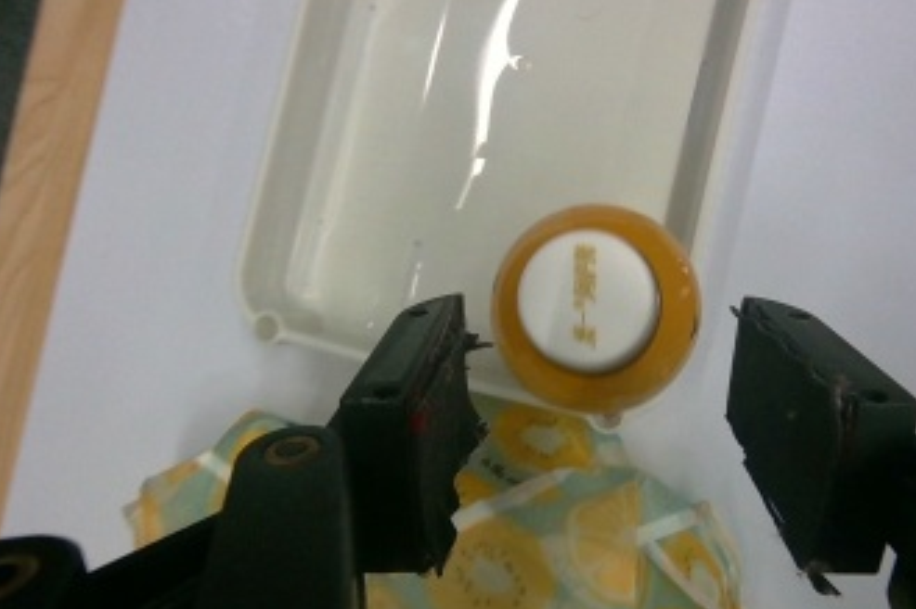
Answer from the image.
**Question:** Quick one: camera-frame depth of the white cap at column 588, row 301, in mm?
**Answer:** 129 mm from the camera.

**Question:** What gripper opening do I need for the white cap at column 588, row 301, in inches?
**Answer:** 1.2 in, roughly.

